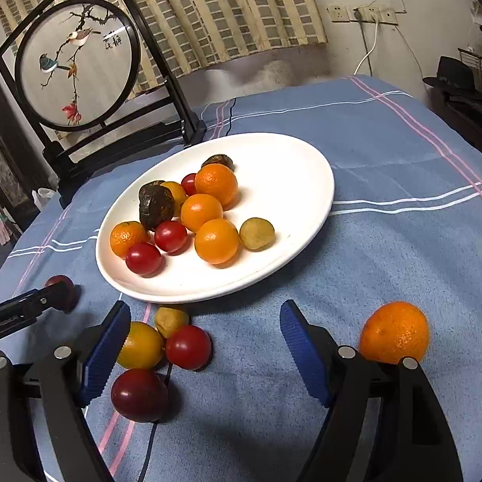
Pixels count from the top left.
Which of the red tomato at column 188, row 347 or the orange at column 216, row 243 leaves more empty space between itself and the top of the image? The red tomato
If the image were mistakenly rotated a full 360 degrees, which side of centre would the blue striped cloth at column 411, row 232 land on, left or right? Right
